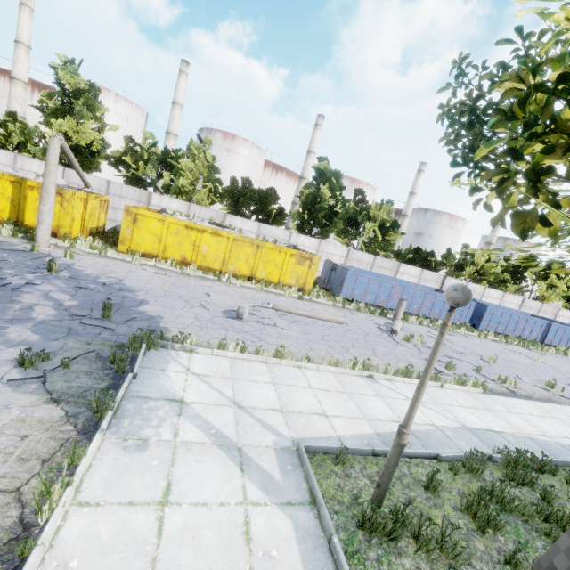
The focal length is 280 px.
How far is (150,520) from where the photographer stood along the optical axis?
3232mm

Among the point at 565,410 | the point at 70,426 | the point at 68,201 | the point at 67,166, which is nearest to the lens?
the point at 70,426

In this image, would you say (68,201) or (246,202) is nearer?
(68,201)

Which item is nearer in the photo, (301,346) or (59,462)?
(59,462)

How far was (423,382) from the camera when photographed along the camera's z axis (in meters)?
3.87

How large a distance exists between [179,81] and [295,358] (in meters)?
54.3

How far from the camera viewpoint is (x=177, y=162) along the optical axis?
2603 cm

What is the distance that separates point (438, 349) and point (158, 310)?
8276mm

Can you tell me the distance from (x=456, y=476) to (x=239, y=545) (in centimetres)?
437

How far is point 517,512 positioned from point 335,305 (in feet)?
43.8

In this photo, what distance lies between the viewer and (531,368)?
15859 mm

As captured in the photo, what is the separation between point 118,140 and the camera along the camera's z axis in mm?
46812

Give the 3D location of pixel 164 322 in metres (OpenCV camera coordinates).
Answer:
(-3.60, 1.13, 8.49)

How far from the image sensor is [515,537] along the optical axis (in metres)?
4.38

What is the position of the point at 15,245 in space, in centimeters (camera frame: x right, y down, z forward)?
(-1128, -166, 1193)

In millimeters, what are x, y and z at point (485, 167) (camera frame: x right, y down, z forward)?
(2548, -1486, 3615)

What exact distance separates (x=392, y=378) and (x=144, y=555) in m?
7.65

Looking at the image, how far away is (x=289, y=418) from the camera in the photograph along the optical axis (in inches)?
225

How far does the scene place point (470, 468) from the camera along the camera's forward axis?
18.1ft

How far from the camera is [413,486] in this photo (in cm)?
483

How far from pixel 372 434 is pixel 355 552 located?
263 centimetres

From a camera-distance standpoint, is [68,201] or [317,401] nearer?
[317,401]

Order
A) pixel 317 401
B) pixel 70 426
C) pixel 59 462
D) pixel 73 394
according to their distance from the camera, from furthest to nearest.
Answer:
pixel 317 401 → pixel 73 394 → pixel 70 426 → pixel 59 462
